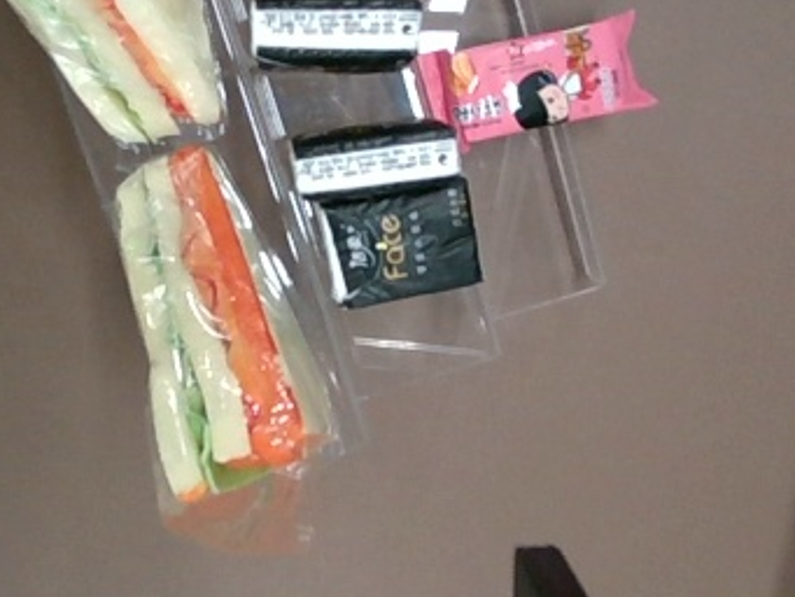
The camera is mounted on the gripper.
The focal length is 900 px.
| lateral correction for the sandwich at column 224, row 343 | Left |
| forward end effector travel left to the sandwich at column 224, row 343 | 17cm |
